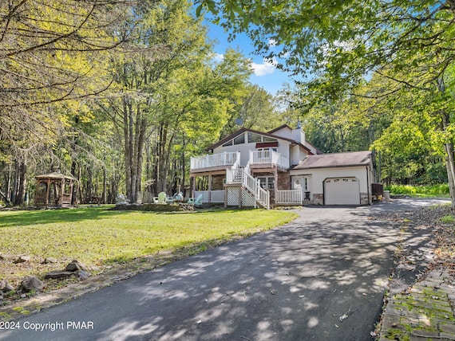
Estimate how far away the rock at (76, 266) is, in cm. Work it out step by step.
Edge pixels: (65, 269), (85, 267)
True size ≈ 32.6 cm
Size in pixels = √((85 - 65)² + (269 - 267)²) = 20 px
Focal length ≈ 260 px
Depth = focal length · true size / size in pixels = 260 · 32.6 / 20 = 423.8 cm
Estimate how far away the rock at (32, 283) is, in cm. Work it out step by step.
Edge pixels: (21, 286), (44, 284)
True size ≈ 31.3 cm
Size in pixels = √((44 - 21)² + (286 - 284)²) = 23 px
Depth = focal length · true size / size in pixels = 260 · 31.3 / 23 = 353.8 cm
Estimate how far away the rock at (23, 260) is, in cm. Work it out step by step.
Edge pixels: (15, 260), (30, 258)
True size ≈ 26.7 cm
Size in pixels = √((30 - 15)² + (260 - 258)²) = 15 px
Depth = focal length · true size / size in pixels = 260 · 26.7 / 15 = 462.8 cm
